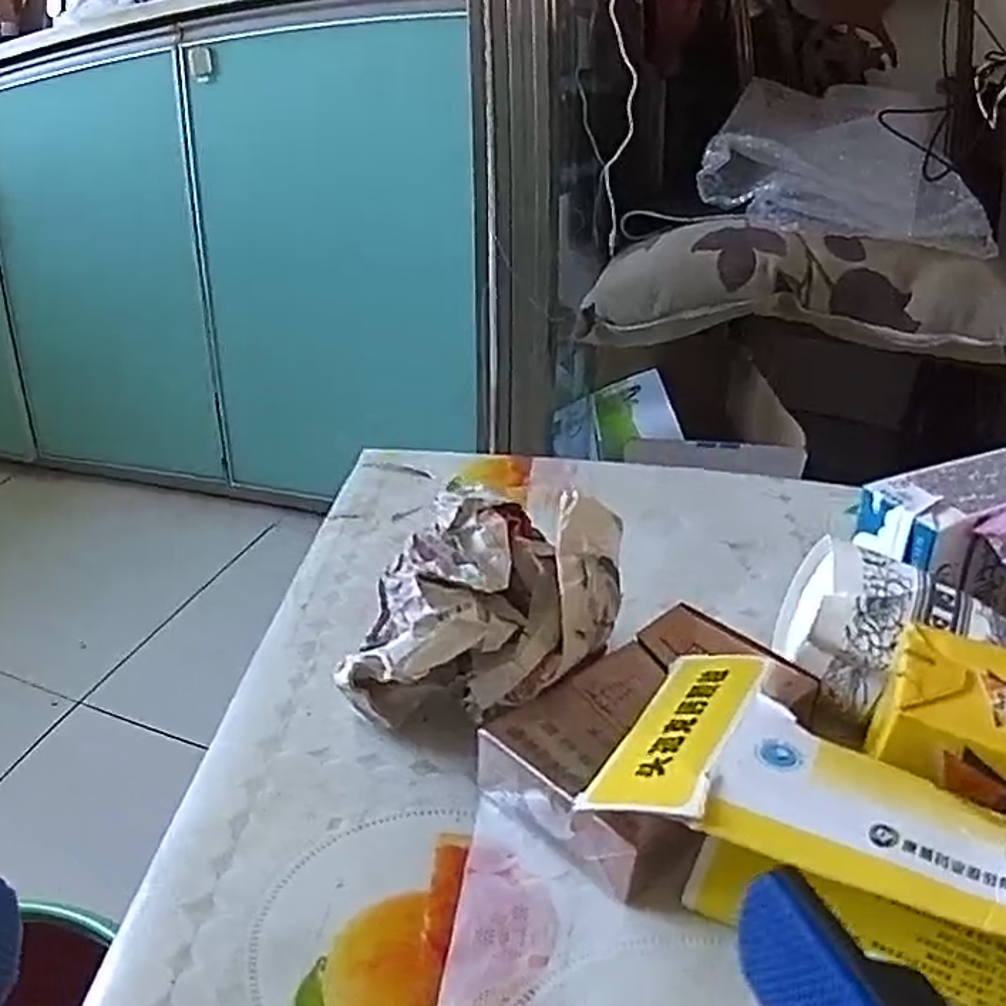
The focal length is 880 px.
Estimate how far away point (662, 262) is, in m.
0.833
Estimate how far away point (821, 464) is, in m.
1.275
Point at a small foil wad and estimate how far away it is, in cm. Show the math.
Pixel: (493, 602)
Edges: (399, 550), (571, 668)
Apparent size = sqrt((571 - 399)^2 + (668 - 550)^2) = 209 px
True size: about 6.0 cm
Depth = focal length * true size / apparent size = 880 * 6.0 / 209 = 25.3 cm
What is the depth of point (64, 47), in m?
0.991
